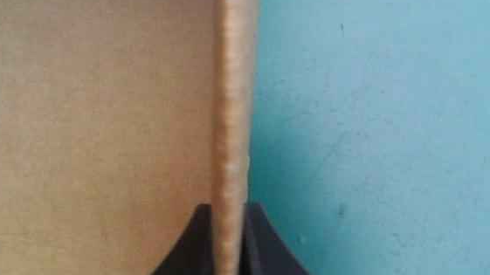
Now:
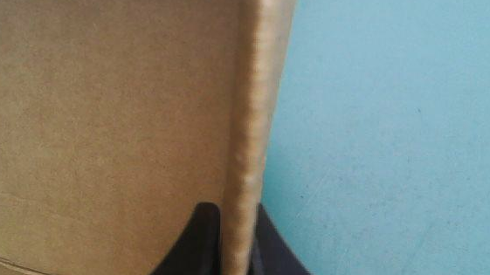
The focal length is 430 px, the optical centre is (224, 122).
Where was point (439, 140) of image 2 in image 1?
[350, 53]
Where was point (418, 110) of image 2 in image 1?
[333, 25]
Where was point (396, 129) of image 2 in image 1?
[310, 45]
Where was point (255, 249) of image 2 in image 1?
on the gripper
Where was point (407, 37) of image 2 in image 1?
out of view
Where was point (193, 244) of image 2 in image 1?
on the gripper
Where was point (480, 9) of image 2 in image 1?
out of view
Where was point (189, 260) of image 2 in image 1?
on the gripper
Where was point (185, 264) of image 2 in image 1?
on the gripper
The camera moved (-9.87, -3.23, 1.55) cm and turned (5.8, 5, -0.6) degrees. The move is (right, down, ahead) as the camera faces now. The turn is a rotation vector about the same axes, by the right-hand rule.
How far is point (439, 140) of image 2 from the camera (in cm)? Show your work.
Match in image 1: (350, 53)
Lens distortion: small
Without the rotation = (350, 53) rotated by (-5.8, -5, 0.6) degrees = (309, 99)
Shift in x = 309 − 439 = -130 px
Pixels from centre = 309 − 224 = 85 px
Depth = (focal length × move right − pixels from centre × move ahead) / shift = (430 × (-9.87) − 85 × 1.55) / (-130) = (-4244.1 − 131.75) / (-130) = -4375.85 / (-130) = 33.7 cm
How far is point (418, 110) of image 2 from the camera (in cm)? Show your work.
Match in image 1: (333, 25)
Lens distortion: small
Without the rotation = (333, 25) rotated by (-5.8, -5, 0.6) degrees = (293, 72)
Shift in x = 293 − 418 = -125 px
Pixels from centre = 293 − 224 = 69 px
Depth = (focal length × move right − pixels from centre × move ahead) / shift = (430 × (-9.87) − 69 × 1.55) / (-125) = (-4244.1 − 106.95) / (-125) = -4351.05 / (-125) = 34.8 cm
